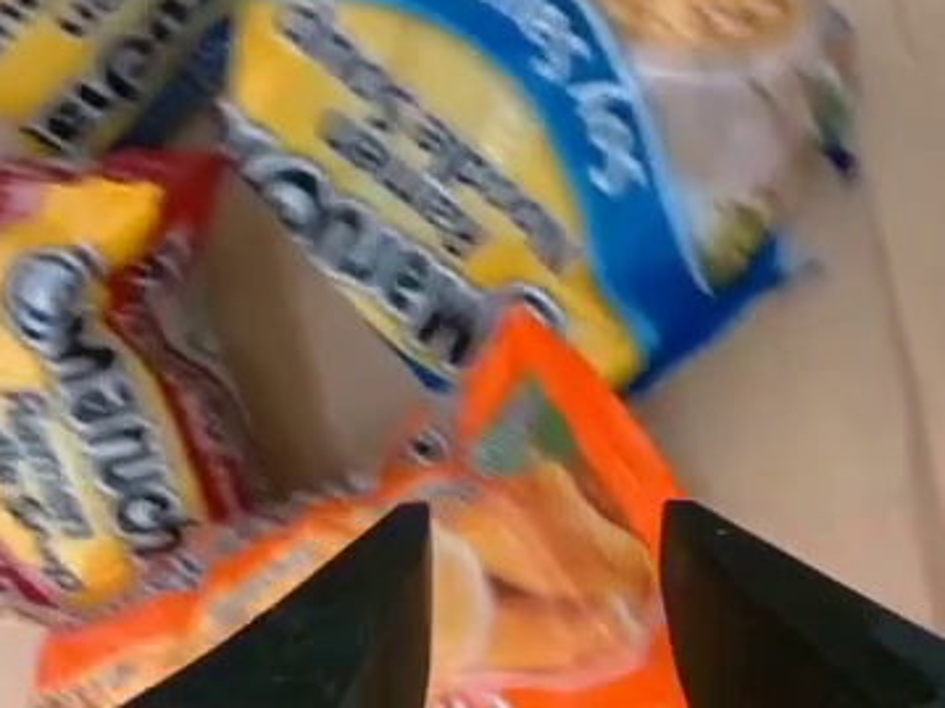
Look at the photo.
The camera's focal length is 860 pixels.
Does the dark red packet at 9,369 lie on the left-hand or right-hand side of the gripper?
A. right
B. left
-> B.
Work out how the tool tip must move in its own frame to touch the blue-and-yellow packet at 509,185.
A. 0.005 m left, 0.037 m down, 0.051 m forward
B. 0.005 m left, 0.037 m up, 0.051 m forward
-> B.
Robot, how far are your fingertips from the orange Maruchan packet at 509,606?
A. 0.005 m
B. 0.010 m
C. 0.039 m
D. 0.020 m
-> C.
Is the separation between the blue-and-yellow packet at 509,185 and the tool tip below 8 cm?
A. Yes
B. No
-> A.
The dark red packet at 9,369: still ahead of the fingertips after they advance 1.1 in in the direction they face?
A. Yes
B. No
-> A.
